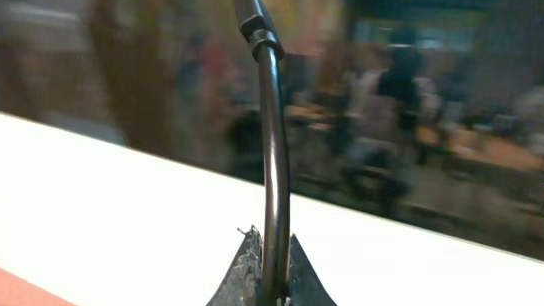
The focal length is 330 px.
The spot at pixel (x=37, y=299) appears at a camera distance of 72 cm.
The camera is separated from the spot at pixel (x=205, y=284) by 57 cm.
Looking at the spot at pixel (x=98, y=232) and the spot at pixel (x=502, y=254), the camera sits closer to the spot at pixel (x=502, y=254).
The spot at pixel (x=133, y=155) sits 58 cm from the camera.
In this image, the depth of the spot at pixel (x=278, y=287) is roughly 7 cm.
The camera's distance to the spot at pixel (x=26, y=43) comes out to 66 cm.
